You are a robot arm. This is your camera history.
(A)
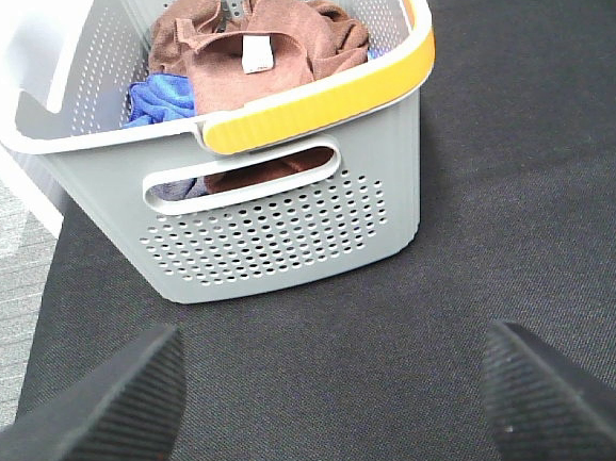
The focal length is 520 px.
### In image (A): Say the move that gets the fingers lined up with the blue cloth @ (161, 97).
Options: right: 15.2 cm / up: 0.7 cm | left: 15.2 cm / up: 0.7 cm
left: 15.2 cm / up: 0.7 cm

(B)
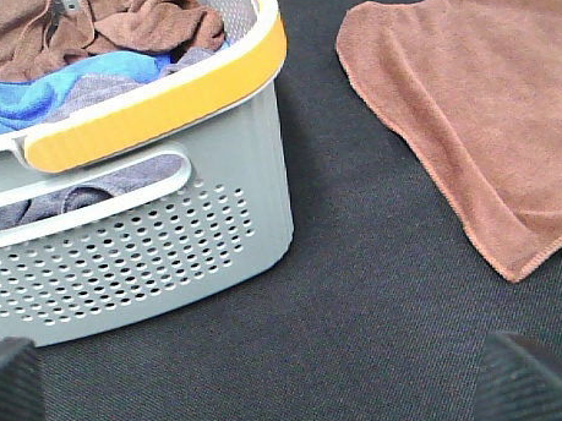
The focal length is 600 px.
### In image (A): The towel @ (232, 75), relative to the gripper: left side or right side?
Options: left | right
left

